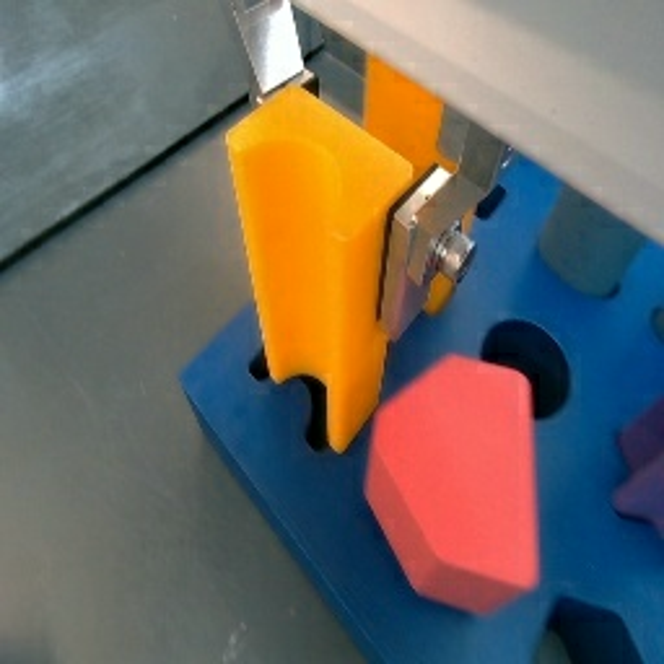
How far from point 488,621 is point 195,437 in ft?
0.545

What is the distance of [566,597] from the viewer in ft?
0.508

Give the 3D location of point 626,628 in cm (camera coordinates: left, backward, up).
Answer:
(-11.2, -14.9, -8.3)

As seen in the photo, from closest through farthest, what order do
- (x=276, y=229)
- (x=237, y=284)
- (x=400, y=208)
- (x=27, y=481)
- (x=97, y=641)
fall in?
(x=400, y=208) < (x=276, y=229) < (x=97, y=641) < (x=27, y=481) < (x=237, y=284)

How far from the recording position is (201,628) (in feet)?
0.638

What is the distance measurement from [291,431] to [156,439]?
0.326 ft

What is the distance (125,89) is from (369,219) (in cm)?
30.5

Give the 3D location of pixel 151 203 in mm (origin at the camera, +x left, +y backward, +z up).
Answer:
(138, -322, 77)

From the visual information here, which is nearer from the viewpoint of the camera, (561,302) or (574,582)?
(574,582)

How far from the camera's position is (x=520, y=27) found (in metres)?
0.062

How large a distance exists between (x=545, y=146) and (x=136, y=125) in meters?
0.341

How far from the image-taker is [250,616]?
0.197 m

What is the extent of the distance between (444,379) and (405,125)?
0.078 m

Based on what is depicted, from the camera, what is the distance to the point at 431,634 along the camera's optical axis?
0.486 feet

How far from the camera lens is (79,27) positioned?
1.020ft

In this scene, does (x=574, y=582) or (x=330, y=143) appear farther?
(x=574, y=582)

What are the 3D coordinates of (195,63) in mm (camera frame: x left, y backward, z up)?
(112, -351, 176)

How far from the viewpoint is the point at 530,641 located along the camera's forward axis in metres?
0.147

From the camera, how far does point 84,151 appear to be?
0.312m

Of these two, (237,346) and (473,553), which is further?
(237,346)

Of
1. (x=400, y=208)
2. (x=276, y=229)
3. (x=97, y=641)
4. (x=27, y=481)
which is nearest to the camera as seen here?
(x=400, y=208)

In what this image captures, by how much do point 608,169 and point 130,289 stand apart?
28.7cm

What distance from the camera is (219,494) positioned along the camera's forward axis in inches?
8.76
